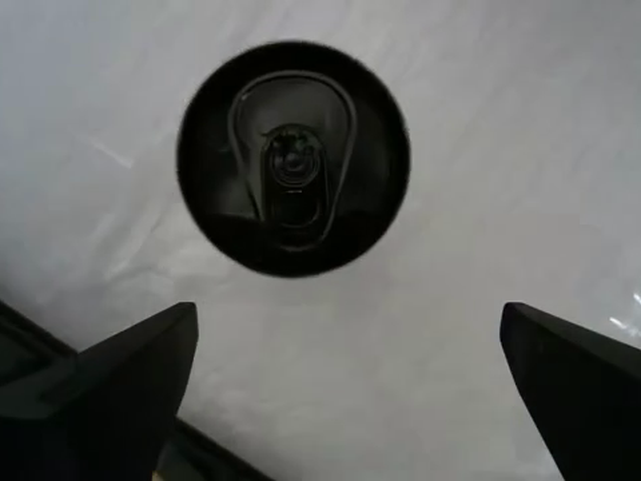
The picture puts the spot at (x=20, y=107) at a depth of 24.7 cm.
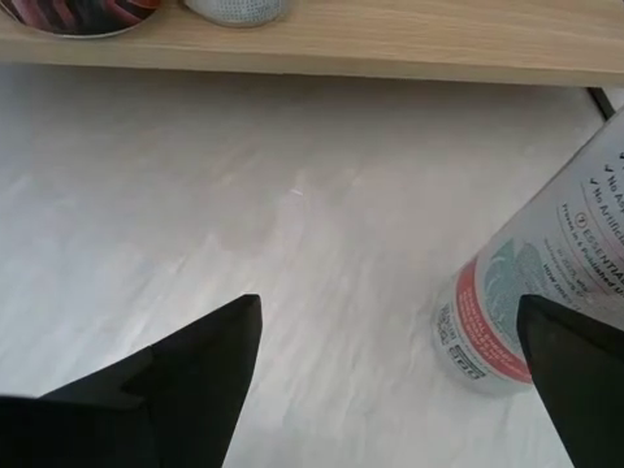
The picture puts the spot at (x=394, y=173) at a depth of 22.8 cm.
